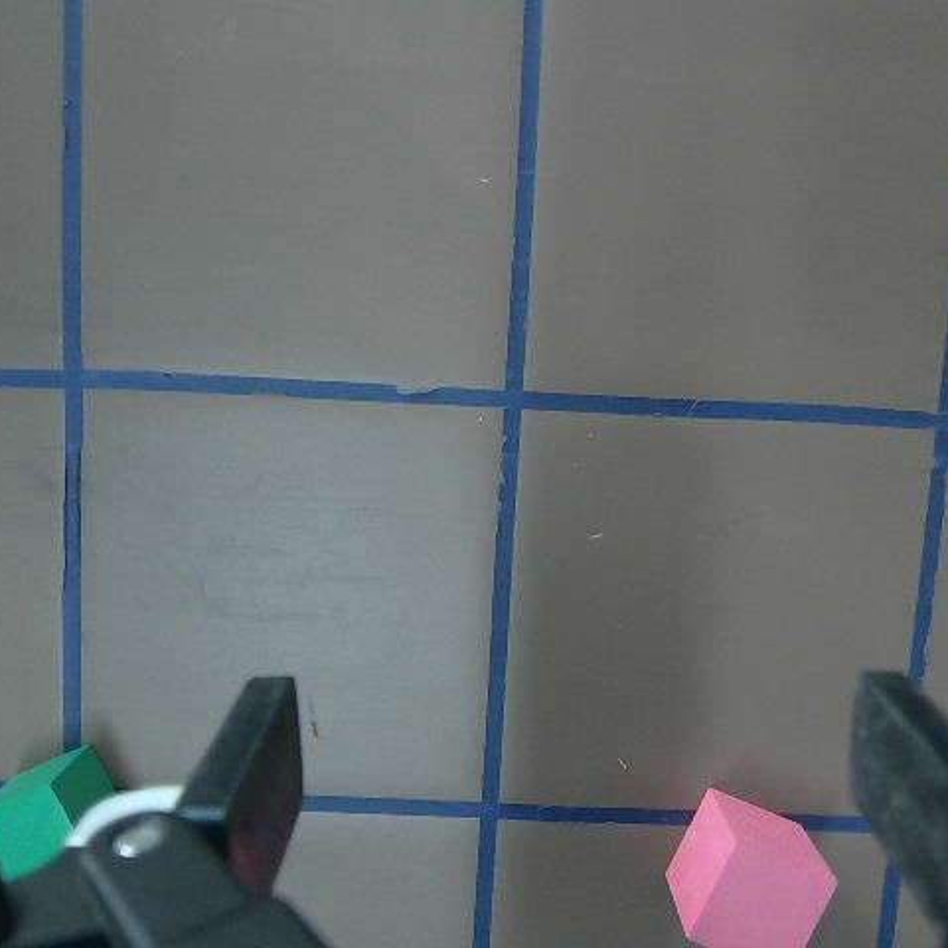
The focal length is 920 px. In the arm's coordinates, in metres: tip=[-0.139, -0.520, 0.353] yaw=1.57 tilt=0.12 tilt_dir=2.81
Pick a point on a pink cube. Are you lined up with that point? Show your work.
Pink cube: pixel (753, 883)
Going straight down, the gripper lands at: (520, 479)
Offset right in the picture ≈ 0.116 m
Offset up in the picture ≈ -0.205 m
Picture right, in the arm's axes = (cos(yaw), sin(yaw)) = (cos(1.57), sin(1.57)) = (0.001, 1.000)
Picture up, in the arm's axes = (-sin(yaw), cos(yaw)) = (-1.000, 0.001)
Move = offset right × picture right + offset up × picture up = 0.116 × (0.001, 1.000) + (-0.205) × (-1.000, 0.001) = (0.205, 0.116) m
Goal = tip + move = (-0.139, -0.520) + (0.205, 0.116) = (0.066, -0.404) m
Distance to move = √(0.205² + 0.116²) = 0.236 m
Lined up (within 0.02 m)? 0.236 ≥ 0.02, so no
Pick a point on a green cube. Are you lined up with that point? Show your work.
Green cube: pixel (24, 824)
Going straight down, the gripper lands at: (520, 479)
Offset right in the picture ≈ -0.257 m
Offset up in the picture ≈ -0.168 m
Picture right, in the arm's axes = (cos(yaw), sin(yaw)) = (cos(1.57), sin(1.57)) = (0.001, 1.000)
Picture up, in the arm's axes = (-sin(yaw), cos(yaw)) = (-1.000, 0.001)
Move = offset right × picture right + offset up × picture up = -0.257 × (0.001, 1.000) + (-0.168) × (-1.000, 0.001) = (0.168, -0.257) m
Goal = tip + move = (-0.139, -0.520) + (0.168, -0.257) = (0.029, -0.777) m
Distance to move = √(0.168² + (-0.257)²) = 0.307 m
Lined up (within 0.02 m)? 0.307 ≥ 0.02, so no
